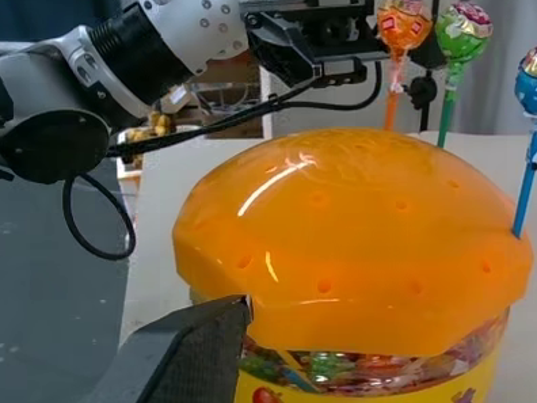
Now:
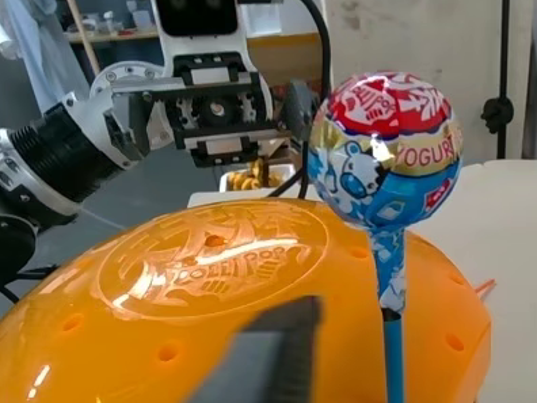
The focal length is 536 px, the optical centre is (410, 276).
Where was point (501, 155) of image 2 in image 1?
[423, 128]
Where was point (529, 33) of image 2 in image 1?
hidden
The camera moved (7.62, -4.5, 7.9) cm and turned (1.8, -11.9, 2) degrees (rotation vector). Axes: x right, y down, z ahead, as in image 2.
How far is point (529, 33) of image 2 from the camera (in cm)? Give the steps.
In image 1: hidden, so can't triangulate
Depth by eye ≈ 97.6 cm
